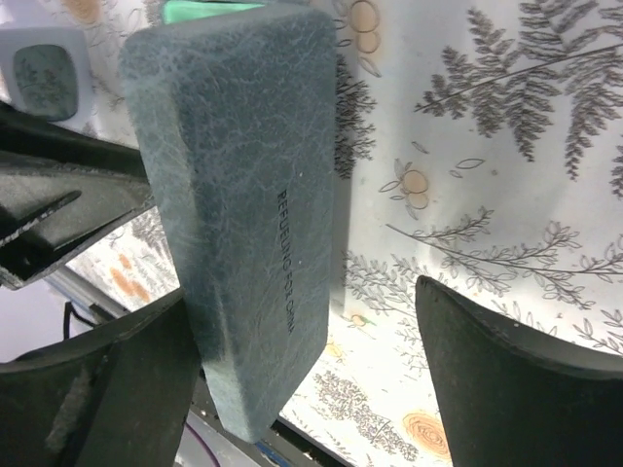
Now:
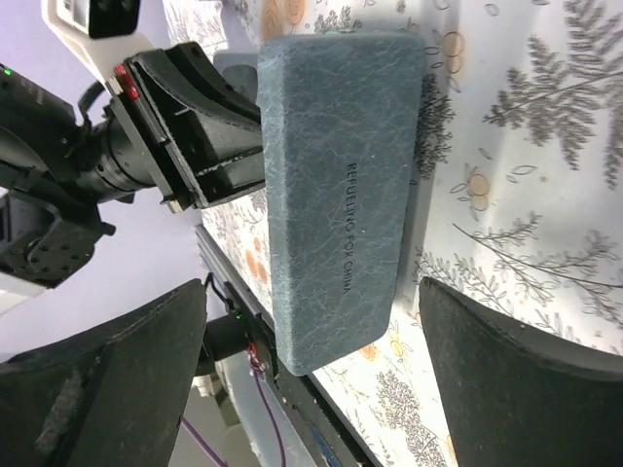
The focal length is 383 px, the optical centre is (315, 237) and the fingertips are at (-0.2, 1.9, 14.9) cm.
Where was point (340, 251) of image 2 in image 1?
[281, 296]
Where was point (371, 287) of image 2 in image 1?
[311, 312]
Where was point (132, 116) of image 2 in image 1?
out of view
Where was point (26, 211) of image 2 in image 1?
out of view
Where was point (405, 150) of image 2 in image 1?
[328, 154]
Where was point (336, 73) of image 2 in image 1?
[251, 81]
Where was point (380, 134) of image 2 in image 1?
[304, 146]
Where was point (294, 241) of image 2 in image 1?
[233, 315]
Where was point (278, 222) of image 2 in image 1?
[209, 299]
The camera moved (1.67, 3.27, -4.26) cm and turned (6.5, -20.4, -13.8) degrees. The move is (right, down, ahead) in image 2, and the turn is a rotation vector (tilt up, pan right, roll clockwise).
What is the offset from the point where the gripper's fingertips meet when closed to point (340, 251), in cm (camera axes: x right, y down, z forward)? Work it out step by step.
Same point in image 1: (281, 296)
Lens distortion: small
With the camera's turn undone = (281, 296) rotated by (-6.5, 20.4, 13.8) degrees = (400, 350)
Shift in y = 350 - 251 = 99 px
Pixels from centre = 350 - 237 = 113 px
Depth = (focal length · move down - pixels from centre · move ahead) / shift = (383 · 3.27 - 113 · (-4.26)) / 99 = (1252.41 - (-481.38)) / 99 = 1733.79 / 99 = 17.5 cm
Right of the camera = (x - centre x) · depth / focal length = (340 - 315) · 17.5 / 383 = 1.1 cm
Down from the camera = (y - centre y) · depth / focal length = (251 - 237) · 17.5 / 383 = 0.6 cm
From the fingertips = (right, down, depth) - fingertips = (1.1, 0.6, 17.5) - (-0.2, 1.9, 14.9) = (1.3, -1.3, 2.6) cm
Is that point where the fingertips would close? no
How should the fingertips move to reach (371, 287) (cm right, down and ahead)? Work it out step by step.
Same point in image 1: (311, 312)
Lens distortion: small
With the camera's turn undone = (311, 312) rotated by (-6.5, 20.4, 13.8) degrees = (428, 378)
Shift in y = 378 - 287 = 91 px
Pixels from centre = 378 - 237 = 141 px
Depth = (focal length · move down - pixels from centre · move ahead) / shift = (383 · 3.27 - 141 · (-4.26)) / 91 = (1252.41 - (-600.66)) / 91 = 1853.07 / 91 = 20.4 cm
Right of the camera = (x - centre x) · depth / focal length = (371 - 315) · 20.4 / 383 = 3.0 cm
Down from the camera = (y - centre y) · depth / focal length = (287 - 237) · 20.4 / 383 = 2.7 cm
From the fingertips = (right, down, depth) - fingertips = (3.0, 2.7, 20.4) - (-0.2, 1.9, 14.9) = (3.2, 0.8, 5.5) cm
Is that point where the fingertips would close? no
